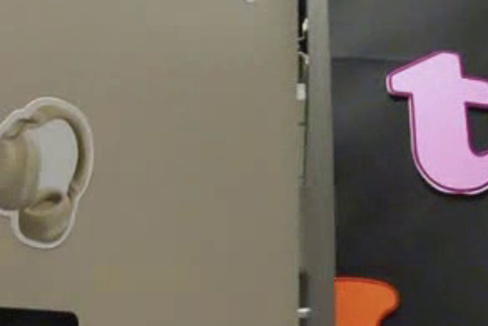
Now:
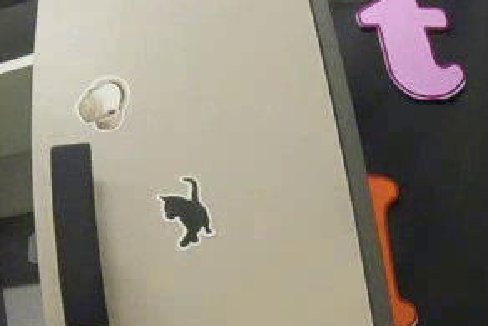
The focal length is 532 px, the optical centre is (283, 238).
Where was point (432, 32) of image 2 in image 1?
[472, 110]
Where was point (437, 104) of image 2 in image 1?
[462, 200]
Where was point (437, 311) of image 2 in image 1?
out of view
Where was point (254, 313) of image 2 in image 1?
out of view
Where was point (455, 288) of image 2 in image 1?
out of view
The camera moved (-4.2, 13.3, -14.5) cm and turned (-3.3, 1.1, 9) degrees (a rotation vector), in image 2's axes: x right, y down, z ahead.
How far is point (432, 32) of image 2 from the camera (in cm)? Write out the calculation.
In image 1: (472, 110)
Lens distortion: too large to triangulate
Depth ≈ 101.6 cm
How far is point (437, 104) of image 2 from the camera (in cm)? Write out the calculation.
In image 1: (462, 200)
Lens distortion: too large to triangulate
Depth ≈ 99.4 cm
